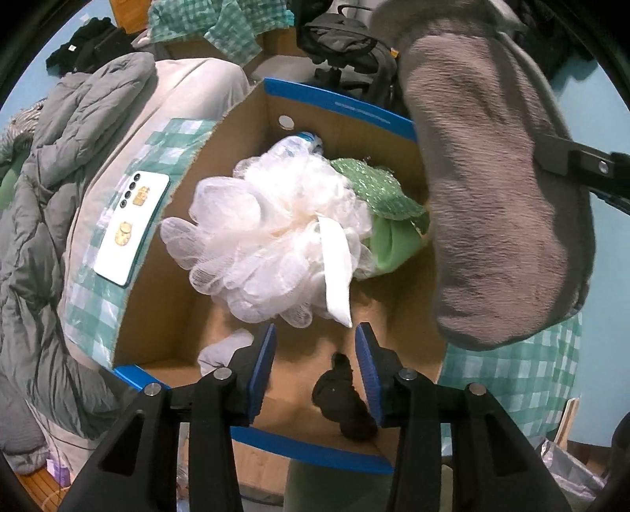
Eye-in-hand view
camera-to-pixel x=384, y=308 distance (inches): 10
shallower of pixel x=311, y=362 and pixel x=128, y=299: pixel x=128, y=299
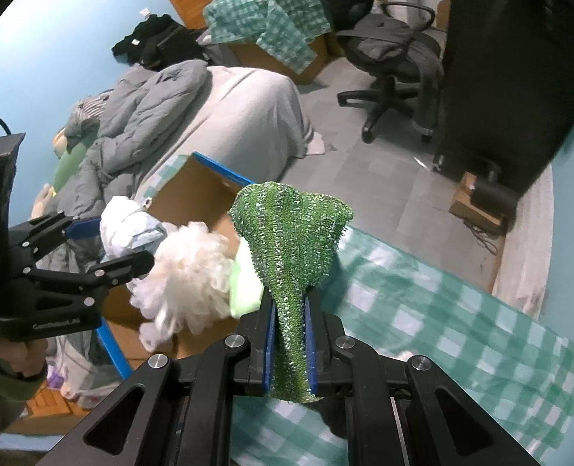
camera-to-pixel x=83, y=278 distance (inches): 5
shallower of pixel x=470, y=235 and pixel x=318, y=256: pixel x=318, y=256
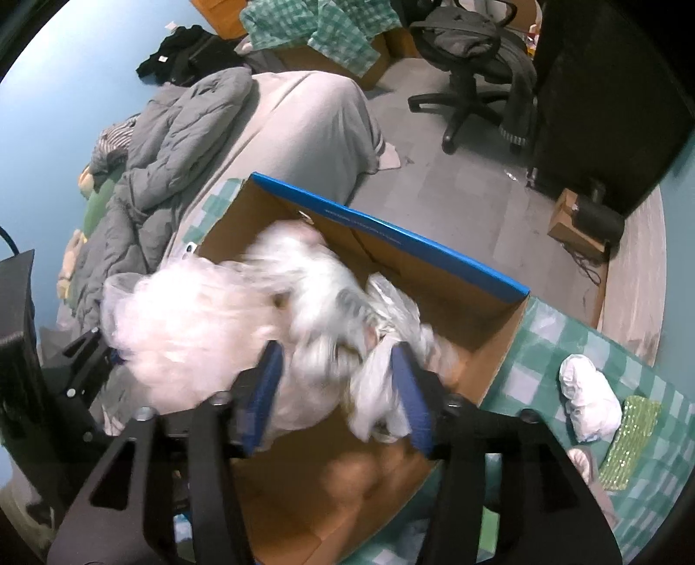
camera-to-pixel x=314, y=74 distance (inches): 32
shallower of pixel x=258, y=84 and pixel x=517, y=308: pixel x=517, y=308
